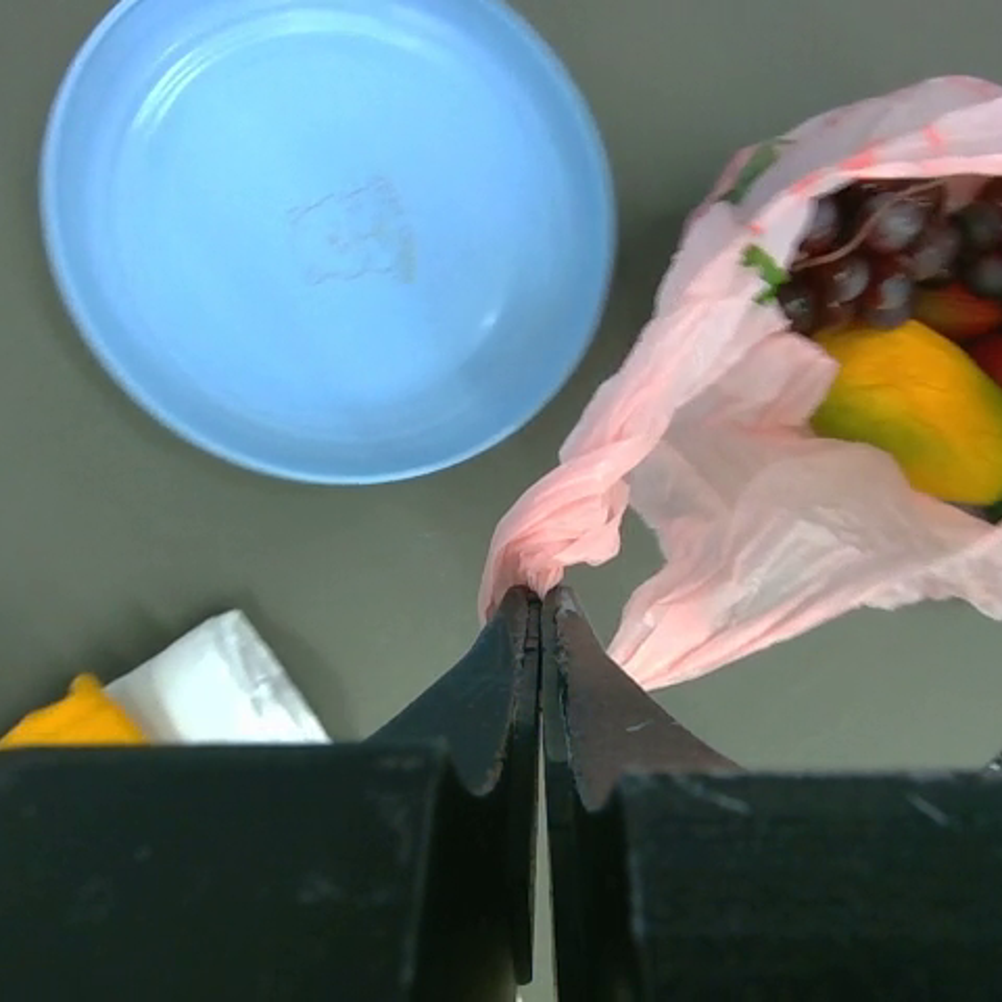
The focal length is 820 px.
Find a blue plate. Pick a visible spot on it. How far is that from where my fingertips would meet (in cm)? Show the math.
Where the fingertips would meet: pixel (541, 607), depth: about 14.9 cm
Blue plate: pixel (328, 213), depth: about 31.4 cm
Forward = object depth - fingertip depth = 31.4 - 14.9 = 16.5 cm
Right of the fingertips: about -8.1 cm
Down from the fingertips: about -13.1 cm
Straight-line distance = sqrt(forward^2 + right^2 + down^2) = sqrt(16.5^2 + (-8.1)^2 + (-13.1)^2) = 22.6 cm
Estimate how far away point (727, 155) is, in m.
0.361
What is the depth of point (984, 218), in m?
0.300
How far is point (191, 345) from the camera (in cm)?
29.8
